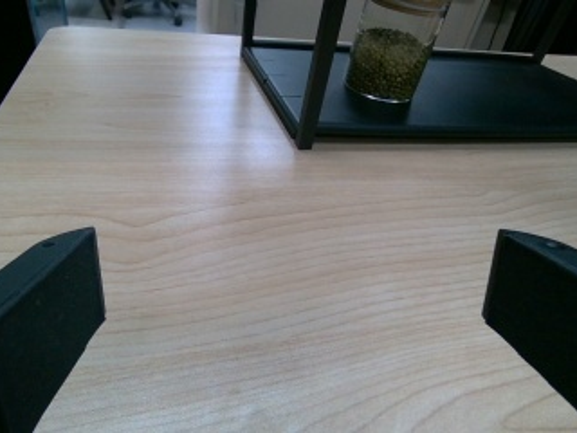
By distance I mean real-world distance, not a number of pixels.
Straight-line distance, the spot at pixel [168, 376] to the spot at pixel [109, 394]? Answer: 19 millimetres.
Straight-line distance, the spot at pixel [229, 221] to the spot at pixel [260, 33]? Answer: 1496 millimetres.
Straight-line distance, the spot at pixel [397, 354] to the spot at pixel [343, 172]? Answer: 131 millimetres.
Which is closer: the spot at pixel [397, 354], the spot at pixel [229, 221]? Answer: The spot at pixel [397, 354].
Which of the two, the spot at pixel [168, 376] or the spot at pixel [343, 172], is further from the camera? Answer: The spot at pixel [343, 172].
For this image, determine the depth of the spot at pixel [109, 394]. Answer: 122 millimetres.
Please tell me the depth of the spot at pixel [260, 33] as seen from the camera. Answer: 1512 millimetres.
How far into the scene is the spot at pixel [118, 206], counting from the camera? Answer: 194 millimetres.
